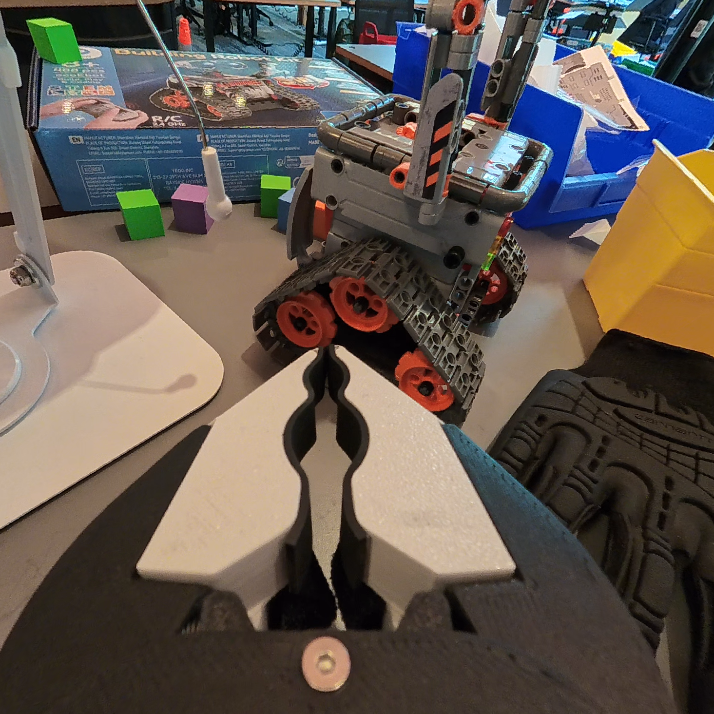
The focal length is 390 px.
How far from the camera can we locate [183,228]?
312 mm

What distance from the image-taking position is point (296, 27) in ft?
16.918

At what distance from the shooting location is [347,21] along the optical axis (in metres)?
3.503

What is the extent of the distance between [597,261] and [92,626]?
1.297 ft

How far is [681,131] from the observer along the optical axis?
459mm

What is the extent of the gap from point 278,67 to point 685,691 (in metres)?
0.578

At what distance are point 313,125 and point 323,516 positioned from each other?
31.8 cm

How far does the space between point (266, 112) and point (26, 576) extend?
36.4 centimetres

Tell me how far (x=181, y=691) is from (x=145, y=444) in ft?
0.535

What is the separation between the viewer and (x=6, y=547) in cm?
13.9

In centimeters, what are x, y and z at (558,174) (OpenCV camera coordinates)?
(16.8, -15.1, 36.5)

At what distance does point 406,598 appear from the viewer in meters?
0.065

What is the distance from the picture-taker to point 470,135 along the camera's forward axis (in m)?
0.214

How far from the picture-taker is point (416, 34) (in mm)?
466

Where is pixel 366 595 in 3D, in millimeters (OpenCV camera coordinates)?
(3, 98, 152)

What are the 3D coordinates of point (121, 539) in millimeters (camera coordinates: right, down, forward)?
(-41, 32, 63)

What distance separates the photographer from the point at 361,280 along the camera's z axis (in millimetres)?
190
